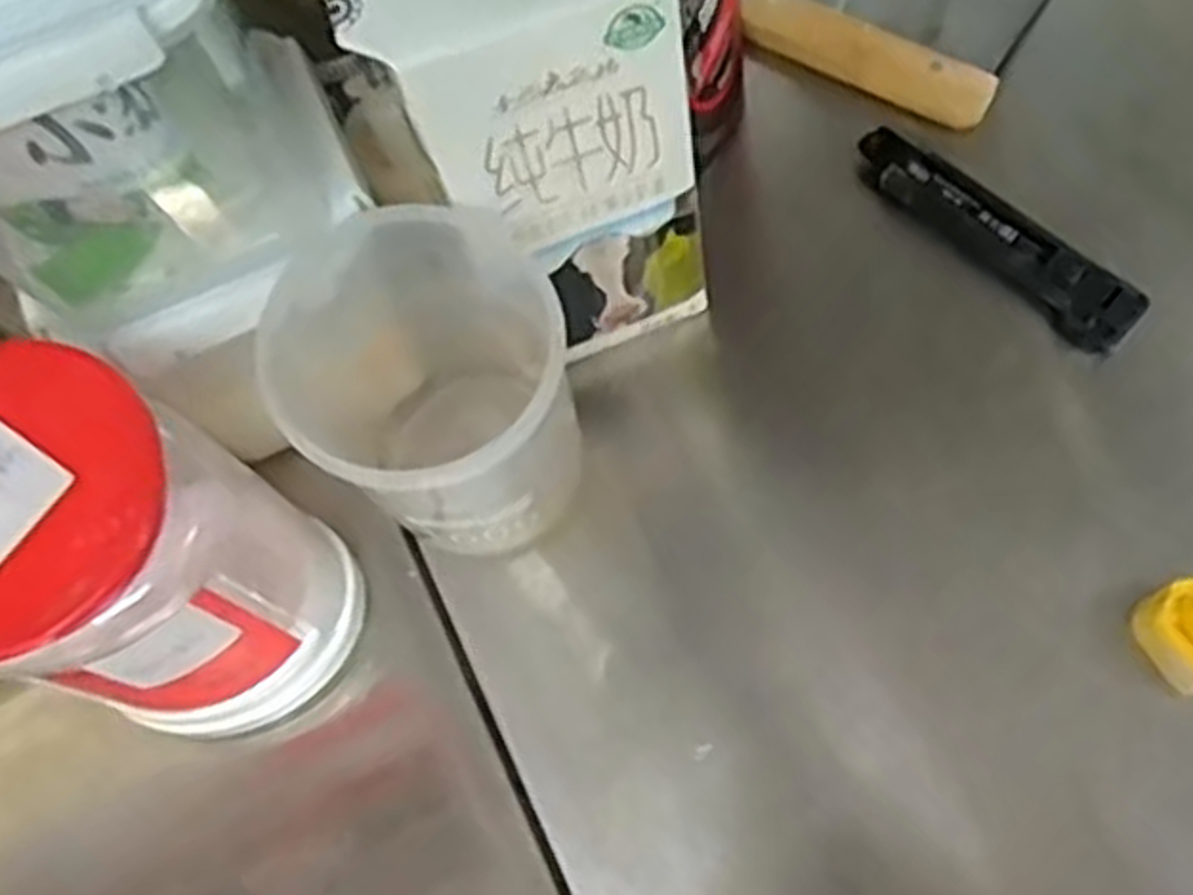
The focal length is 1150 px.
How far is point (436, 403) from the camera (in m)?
0.402
